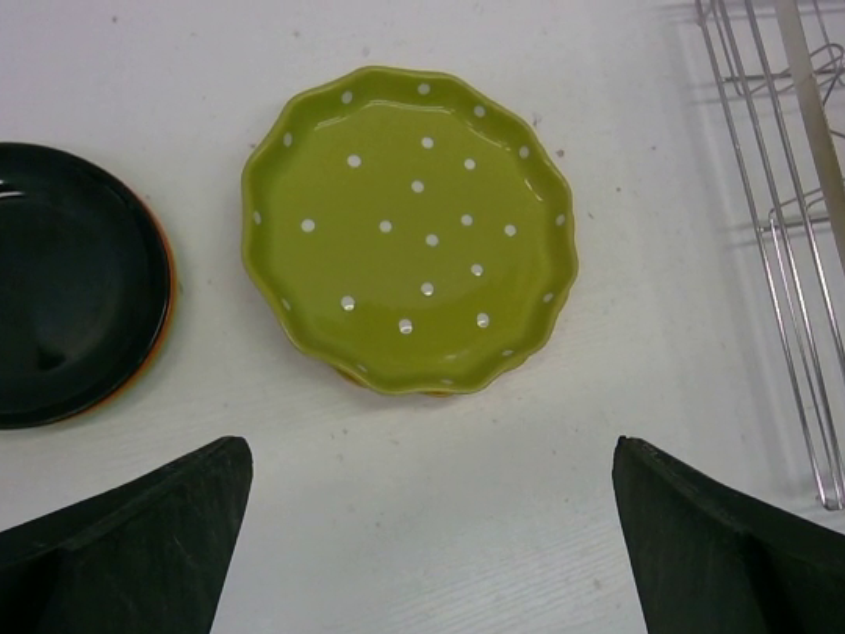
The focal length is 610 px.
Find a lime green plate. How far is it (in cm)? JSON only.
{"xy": [410, 227], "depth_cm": 35.0}
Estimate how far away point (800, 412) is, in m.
0.421
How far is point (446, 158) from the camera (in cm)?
36.0
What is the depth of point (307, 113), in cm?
33.6
